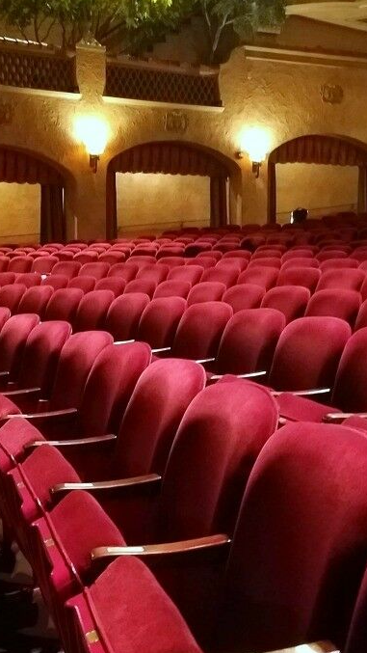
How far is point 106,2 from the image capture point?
318 inches

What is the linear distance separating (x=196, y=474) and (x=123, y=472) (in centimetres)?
37

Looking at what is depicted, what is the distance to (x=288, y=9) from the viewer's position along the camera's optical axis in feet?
30.0

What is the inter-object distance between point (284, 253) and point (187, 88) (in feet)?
15.5

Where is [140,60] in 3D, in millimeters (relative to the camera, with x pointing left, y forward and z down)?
(392, 8145, -2431)

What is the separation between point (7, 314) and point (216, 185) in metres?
6.46

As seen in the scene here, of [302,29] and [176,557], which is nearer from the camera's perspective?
[176,557]

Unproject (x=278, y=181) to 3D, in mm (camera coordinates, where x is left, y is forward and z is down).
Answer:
(-1125, 10351, -1699)

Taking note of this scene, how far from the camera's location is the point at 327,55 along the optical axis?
9413mm

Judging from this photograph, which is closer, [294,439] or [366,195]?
[294,439]

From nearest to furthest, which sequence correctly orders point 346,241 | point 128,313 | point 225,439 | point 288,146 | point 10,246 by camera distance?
point 225,439 < point 128,313 < point 346,241 < point 10,246 < point 288,146

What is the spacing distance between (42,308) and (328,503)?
2496 mm

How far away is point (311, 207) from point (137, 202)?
2309 millimetres

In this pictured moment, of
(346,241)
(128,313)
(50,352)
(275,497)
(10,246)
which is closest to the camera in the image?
(275,497)

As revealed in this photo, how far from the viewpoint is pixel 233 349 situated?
2322mm

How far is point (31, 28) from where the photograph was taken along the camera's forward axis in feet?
28.6

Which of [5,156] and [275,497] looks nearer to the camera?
[275,497]

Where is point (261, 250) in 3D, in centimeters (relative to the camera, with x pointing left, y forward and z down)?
(-40, 450, -39)

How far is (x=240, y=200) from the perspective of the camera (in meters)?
8.97

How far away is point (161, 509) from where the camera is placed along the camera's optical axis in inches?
51.7

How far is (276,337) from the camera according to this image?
226cm

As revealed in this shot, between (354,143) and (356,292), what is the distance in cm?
764

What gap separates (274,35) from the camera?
9.12 metres
